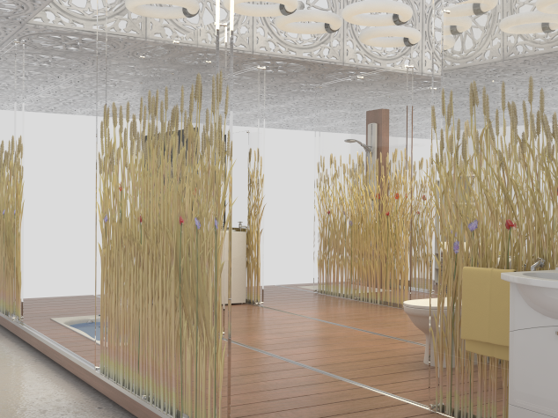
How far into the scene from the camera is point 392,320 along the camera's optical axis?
24.4 feet

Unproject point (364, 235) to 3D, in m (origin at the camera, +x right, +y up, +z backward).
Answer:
(0.98, -0.30, -8.86)

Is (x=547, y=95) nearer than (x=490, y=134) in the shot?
Yes

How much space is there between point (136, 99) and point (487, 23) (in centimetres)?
196

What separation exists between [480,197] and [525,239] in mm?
358

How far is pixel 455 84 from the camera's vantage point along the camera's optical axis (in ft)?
13.1

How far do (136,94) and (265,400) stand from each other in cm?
187

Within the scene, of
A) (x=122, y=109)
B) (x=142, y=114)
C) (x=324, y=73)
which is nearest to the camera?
(x=142, y=114)

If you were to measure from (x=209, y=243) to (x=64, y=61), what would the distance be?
6519 millimetres

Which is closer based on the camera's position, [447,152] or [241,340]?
[447,152]

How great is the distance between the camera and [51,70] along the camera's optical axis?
1011 centimetres

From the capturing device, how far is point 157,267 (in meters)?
4.17

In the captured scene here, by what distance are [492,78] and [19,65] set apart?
508cm

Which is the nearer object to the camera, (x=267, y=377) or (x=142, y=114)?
(x=142, y=114)

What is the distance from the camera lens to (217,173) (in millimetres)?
3566

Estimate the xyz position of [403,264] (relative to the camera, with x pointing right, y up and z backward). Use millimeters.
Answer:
(1325, -590, -8257)

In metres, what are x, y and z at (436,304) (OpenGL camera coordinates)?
(0.83, -0.50, -4.11)

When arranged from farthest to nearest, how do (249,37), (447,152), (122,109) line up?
(249,37) > (122,109) > (447,152)

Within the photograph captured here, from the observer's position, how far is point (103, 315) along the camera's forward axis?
4967 millimetres

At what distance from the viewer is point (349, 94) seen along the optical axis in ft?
30.0

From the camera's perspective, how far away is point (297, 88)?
11316 millimetres

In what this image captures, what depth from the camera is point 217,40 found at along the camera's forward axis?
3.56m

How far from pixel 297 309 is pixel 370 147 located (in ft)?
6.62
